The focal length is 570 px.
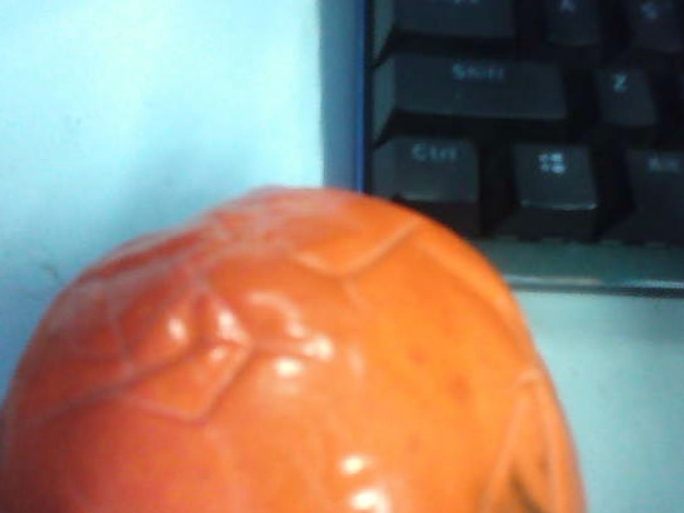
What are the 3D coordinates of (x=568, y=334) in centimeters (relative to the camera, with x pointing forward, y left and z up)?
(13.4, -5.4, -1.9)

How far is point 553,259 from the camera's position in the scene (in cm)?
12.5

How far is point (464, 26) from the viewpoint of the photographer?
119 millimetres

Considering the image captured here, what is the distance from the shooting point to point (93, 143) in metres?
0.14

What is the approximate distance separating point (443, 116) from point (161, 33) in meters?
0.09

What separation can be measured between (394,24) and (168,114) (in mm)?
62

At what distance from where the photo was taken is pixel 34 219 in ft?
0.44

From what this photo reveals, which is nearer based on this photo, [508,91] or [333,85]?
[508,91]

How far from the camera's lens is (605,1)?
12.4 cm

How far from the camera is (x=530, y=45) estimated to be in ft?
0.39

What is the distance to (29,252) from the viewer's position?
0.426ft

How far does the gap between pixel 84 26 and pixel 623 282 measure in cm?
15.0

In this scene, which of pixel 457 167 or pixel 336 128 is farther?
pixel 336 128

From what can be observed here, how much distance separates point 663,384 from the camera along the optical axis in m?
0.13

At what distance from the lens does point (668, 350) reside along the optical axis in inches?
5.30

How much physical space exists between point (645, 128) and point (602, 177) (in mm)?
14

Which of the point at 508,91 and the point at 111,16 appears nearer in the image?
the point at 508,91

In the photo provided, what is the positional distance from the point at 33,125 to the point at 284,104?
61mm

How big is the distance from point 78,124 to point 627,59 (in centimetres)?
12.8

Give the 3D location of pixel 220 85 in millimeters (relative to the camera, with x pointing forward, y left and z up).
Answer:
(150, 32, 45)

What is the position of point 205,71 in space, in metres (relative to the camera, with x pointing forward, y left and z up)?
(0.151, 0.036, 0.048)
